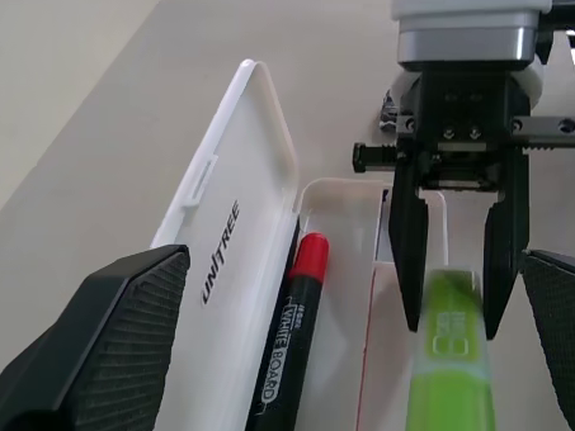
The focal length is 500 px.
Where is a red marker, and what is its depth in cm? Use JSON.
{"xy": [283, 366], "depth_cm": 20.9}
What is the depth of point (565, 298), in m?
0.085
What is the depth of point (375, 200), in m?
0.266
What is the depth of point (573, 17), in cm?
16.1
